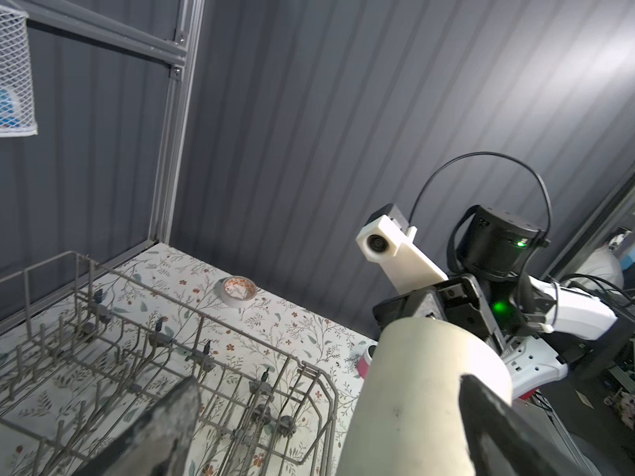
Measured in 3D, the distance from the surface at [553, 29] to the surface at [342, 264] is 0.638 meters.
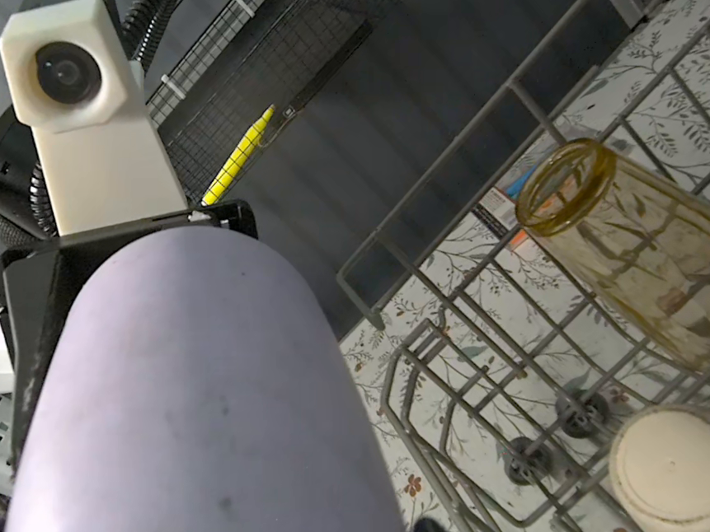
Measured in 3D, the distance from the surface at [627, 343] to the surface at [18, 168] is 0.466 meters.
